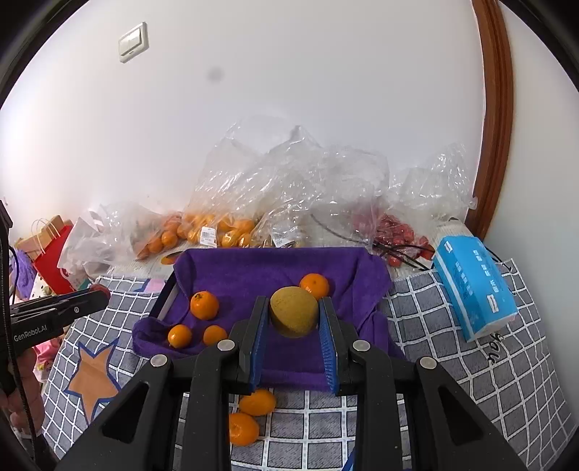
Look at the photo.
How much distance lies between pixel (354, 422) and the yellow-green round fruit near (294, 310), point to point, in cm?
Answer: 18.4
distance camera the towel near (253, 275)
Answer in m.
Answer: 0.369
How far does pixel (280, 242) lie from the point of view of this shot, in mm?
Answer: 392
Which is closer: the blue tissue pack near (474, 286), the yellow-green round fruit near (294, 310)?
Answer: yellow-green round fruit
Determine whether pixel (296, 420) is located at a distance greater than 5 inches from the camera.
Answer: yes
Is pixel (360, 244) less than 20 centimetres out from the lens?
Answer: no
